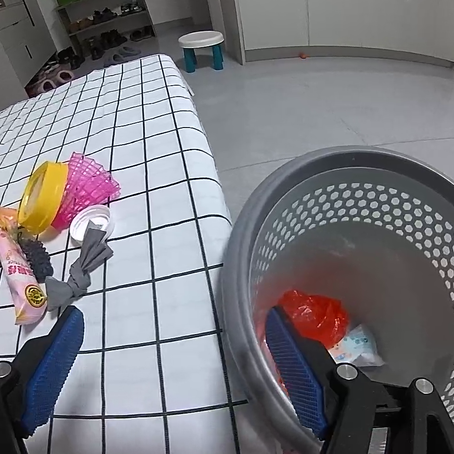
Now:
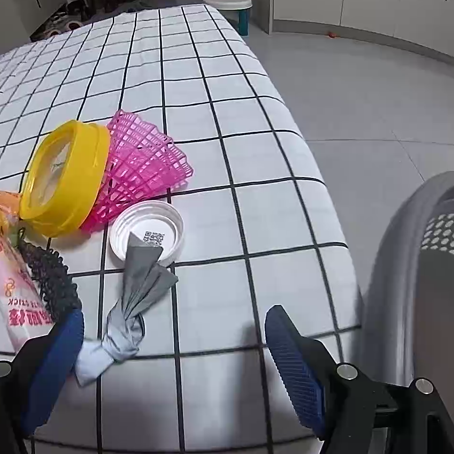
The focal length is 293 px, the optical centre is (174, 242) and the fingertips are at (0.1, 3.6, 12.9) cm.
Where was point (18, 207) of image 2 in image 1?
[17, 217]
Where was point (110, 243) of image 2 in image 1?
[71, 233]
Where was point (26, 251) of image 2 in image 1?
[22, 242]
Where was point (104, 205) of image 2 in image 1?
[67, 210]
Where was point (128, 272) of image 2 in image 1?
[84, 247]
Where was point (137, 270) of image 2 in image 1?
[90, 245]
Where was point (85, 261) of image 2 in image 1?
[57, 245]
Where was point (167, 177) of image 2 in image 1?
[104, 190]
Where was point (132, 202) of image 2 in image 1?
[84, 208]
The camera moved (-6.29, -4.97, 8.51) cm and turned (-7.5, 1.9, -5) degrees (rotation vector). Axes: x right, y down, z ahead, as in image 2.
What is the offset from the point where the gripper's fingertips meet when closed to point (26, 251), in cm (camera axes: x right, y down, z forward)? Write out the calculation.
Match in image 1: (22, 242)
Lens distortion: large, but it mostly cancels out here
With the camera's turn undone = (22, 242) rotated by (7.5, -1.9, 5) degrees = (10, 189)
Disparity in y = 189 - 251 = -62 px
Pixels from centre = 189 - 242 = -53 px
Depth = (focal length * move down - pixels from centre * move ahead) / disparity = (293 * (-4.97) - (-53) * 8.51) / (-62) = (-1456.21 - (-451.03)) / (-62) = -1005.18 / (-62) = 16.2 cm
Right of the camera ≈ -8.9 cm
Down from the camera ≈ 0.6 cm
From the fingertips = (right, down, depth) - fingertips = (-8.9, 0.6, 16.2) - (0.1, 3.6, 12.9) = (-9.0, -3.0, 3.3) cm
Would the fingertips close on that exact spot? no
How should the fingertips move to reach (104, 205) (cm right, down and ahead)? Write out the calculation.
Match in image 1: (67, 210)
Lens distortion: too large to triangulate
Estimated depth ≈ 15.7 cm
Right of the camera = (x - centre x) * depth / focal length = (104 - 174) * 15.7 / 293 = -3.8 cm
Down from the camera = (y - centre y) * depth / focal length = (205 - 242) * 15.7 / 293 = -2.0 cm
From the fingertips = (right, down, depth) - fingertips = (-3.8, -2.0, 15.7) - (0.1, 3.6, 12.9) = (-3.9, -5.6, 2.8) cm
Would the fingertips close on that exact spot? no
